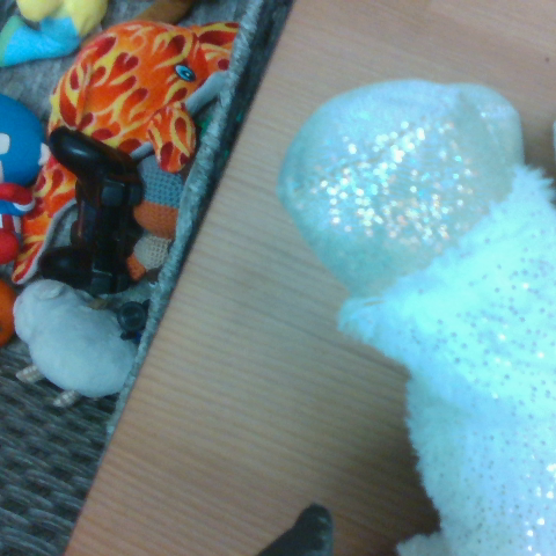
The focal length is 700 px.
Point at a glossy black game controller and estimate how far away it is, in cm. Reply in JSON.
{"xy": [102, 203], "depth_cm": 57.7}
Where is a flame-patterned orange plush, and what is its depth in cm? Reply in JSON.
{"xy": [133, 87], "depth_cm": 57.8}
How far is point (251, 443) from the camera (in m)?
0.201
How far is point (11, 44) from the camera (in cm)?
63.4
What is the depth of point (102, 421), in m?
0.612
